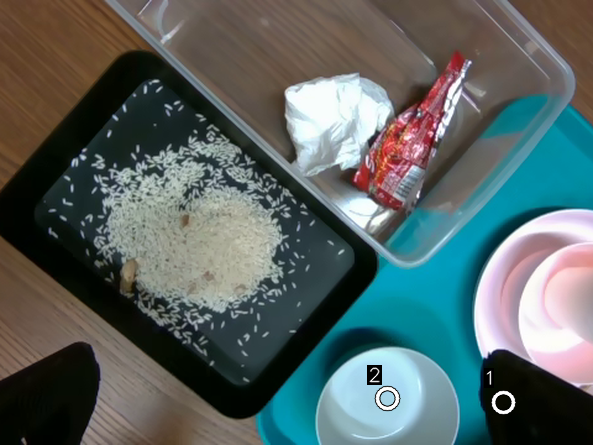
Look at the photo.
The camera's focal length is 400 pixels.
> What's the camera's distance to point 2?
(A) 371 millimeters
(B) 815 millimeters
A
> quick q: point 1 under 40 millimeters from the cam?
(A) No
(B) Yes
A
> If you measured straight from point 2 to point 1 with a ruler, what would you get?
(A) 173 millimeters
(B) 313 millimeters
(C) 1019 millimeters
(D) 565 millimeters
B
